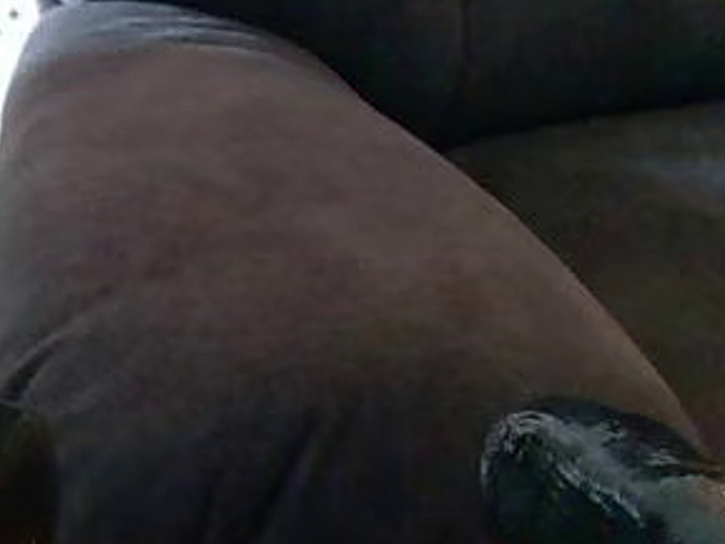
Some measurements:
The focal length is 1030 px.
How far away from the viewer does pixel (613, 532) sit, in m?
0.080
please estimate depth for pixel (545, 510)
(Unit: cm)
9.4
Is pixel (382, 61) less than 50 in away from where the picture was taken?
Yes
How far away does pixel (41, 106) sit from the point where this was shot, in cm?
55.9
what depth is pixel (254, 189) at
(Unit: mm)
396
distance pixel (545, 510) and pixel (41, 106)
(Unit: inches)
20.4
